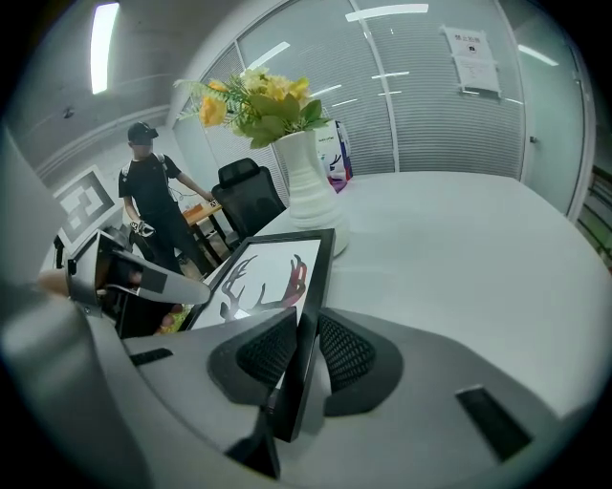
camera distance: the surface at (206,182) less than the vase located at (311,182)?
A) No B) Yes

A

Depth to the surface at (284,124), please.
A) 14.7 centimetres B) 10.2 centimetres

A

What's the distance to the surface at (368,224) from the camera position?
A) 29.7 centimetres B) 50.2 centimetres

A

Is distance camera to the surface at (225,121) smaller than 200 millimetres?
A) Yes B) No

A

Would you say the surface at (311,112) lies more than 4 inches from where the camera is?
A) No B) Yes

B

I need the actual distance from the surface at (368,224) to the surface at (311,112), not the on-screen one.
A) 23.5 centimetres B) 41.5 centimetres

A

